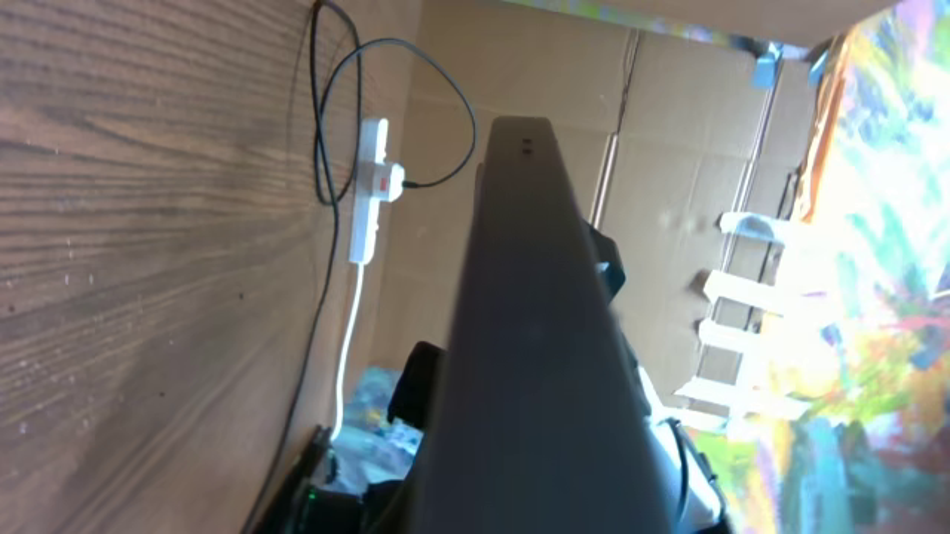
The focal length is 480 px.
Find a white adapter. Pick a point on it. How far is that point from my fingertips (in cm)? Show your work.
Where the fingertips would meet: pixel (471, 438), depth ≈ 9.5 cm
White adapter: pixel (377, 187), depth ≈ 64.5 cm
Forward = object depth − fingertip depth = 64.5 − 9.5 = 55.0 cm
Right of the fingertips ≈ -13.1 cm
Down from the fingertips ≈ -14.1 cm
Straight-line distance = √(forward² + right² + down²) = √(55.0² + (-13.1)² + (-14.1)²) = 58.3 cm
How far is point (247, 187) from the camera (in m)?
0.33
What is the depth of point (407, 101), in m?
1.00
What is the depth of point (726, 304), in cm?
108.8
